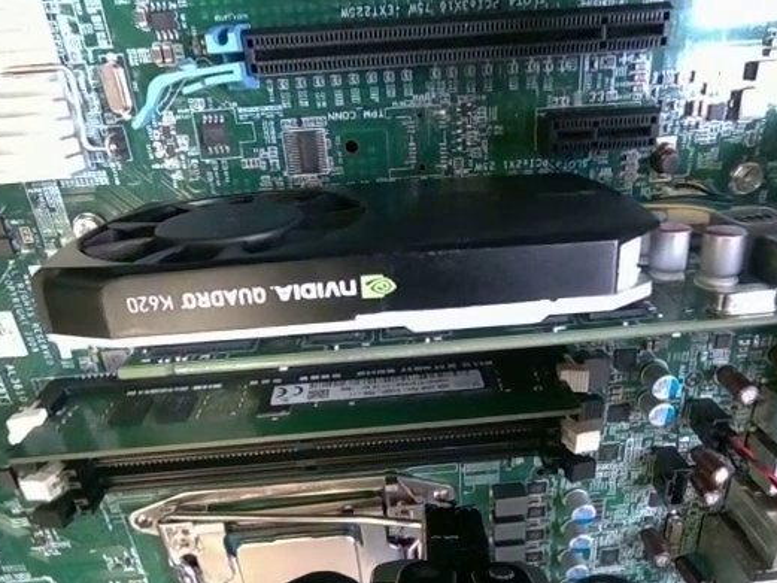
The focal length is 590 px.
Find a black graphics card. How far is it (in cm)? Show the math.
Location: (422, 255)
Endpoints: (34, 274), (640, 245)
Size in pixels = sqrt((640 - 34)^2 + (274 - 245)^2) = 607 px
Physical size: about 8.5 cm
Depth = focal length * physical size / size in pixels = 590 * 8.5 / 607 = 8.3 cm
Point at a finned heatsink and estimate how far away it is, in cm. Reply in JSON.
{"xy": [5, 127], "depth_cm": 12.2}
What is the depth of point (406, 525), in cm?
18.6
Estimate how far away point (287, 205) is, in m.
0.111
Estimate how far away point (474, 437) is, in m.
0.174
